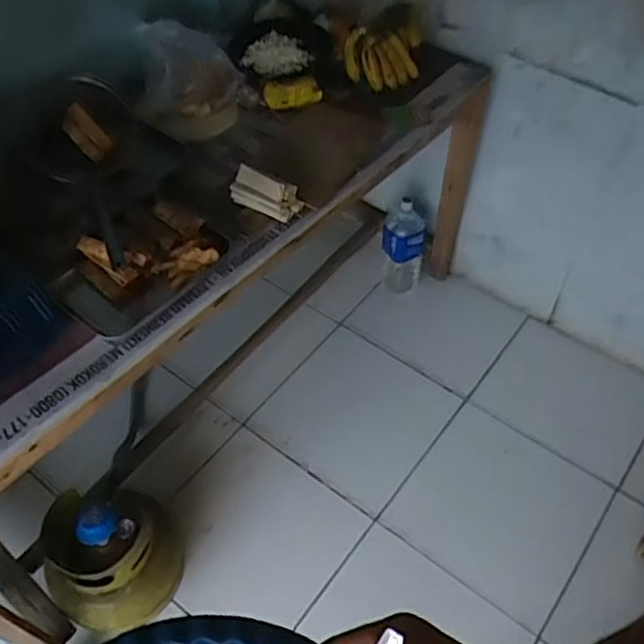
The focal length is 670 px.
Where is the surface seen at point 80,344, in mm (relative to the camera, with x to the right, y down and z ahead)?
(-339, 32, 936)

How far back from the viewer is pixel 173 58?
4.464 ft

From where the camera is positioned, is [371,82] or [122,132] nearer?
[122,132]

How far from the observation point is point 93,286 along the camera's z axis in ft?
3.383

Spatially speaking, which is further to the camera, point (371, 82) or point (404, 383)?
point (404, 383)

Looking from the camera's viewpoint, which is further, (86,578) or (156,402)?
(156,402)

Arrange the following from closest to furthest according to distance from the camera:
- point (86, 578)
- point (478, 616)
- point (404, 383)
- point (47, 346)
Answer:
point (47, 346) → point (86, 578) → point (478, 616) → point (404, 383)

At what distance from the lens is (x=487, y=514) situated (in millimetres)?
1522

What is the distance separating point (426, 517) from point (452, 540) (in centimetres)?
8.0

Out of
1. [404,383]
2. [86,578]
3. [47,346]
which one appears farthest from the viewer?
[404,383]

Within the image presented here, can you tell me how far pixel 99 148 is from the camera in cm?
125.1

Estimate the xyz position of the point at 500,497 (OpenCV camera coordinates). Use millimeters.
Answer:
(407, 401, 1524)

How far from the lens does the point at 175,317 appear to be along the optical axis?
0.998 m

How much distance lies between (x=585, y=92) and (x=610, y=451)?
0.804 metres

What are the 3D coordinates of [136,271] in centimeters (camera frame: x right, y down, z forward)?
(-28.7, -7.8, 103.0)

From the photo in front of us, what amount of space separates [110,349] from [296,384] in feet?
2.607

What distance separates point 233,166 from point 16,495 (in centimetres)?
89.4

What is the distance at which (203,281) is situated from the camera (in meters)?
1.040

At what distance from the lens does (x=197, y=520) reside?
1423 millimetres

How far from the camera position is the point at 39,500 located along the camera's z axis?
1.517 m

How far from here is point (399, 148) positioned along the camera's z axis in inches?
48.55

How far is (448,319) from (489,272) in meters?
0.175

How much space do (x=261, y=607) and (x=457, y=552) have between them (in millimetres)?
451
